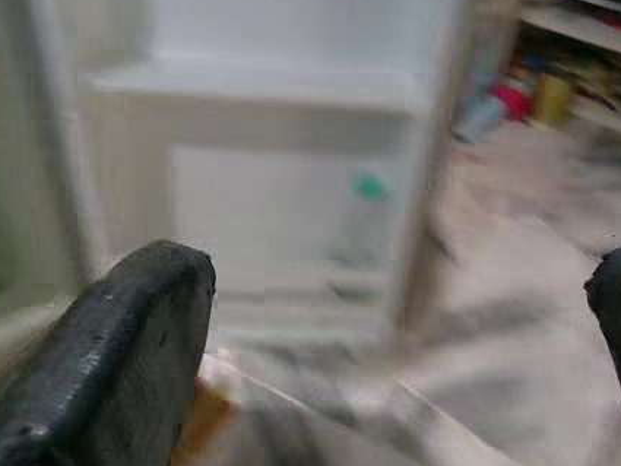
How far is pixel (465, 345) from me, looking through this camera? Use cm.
117.6 centimeters
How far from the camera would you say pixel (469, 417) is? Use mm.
1046 millimeters
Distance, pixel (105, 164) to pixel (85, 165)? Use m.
0.025 meters
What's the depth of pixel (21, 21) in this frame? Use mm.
579 millimeters
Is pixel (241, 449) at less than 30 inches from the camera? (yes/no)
no
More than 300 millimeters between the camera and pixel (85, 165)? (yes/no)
yes
